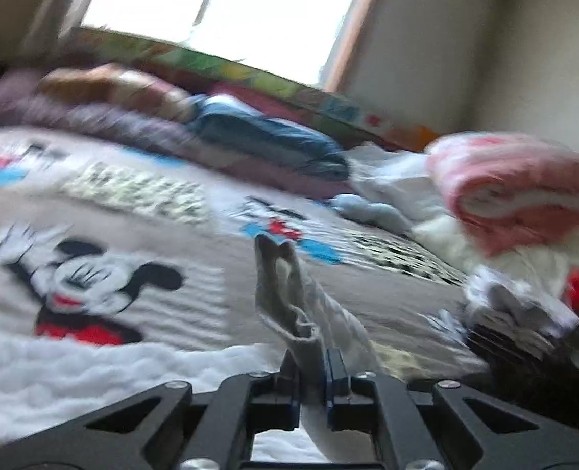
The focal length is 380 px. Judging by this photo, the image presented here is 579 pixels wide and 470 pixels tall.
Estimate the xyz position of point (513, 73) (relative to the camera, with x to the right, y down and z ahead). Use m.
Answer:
(1.085, -0.832, 1.535)

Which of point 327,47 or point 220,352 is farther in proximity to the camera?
point 327,47

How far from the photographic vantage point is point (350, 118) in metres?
1.663

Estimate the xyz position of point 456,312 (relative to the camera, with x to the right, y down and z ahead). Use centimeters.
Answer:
(28.3, 12.8, 59.8)

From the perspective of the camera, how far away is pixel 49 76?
105.2cm

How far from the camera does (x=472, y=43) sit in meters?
1.688

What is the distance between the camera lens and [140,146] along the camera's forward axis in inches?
41.07

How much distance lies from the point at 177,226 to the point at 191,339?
0.286 metres

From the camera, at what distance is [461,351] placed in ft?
1.502

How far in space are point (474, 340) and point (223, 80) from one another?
1371mm

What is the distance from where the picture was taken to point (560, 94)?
1265mm

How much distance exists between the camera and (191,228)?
567 millimetres

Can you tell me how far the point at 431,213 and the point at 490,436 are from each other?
4.071 ft

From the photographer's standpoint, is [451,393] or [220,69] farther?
[220,69]

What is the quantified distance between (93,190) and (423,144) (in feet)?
5.277

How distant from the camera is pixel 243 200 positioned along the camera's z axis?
34.04 inches

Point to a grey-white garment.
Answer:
(291,293)

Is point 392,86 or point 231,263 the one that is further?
point 392,86
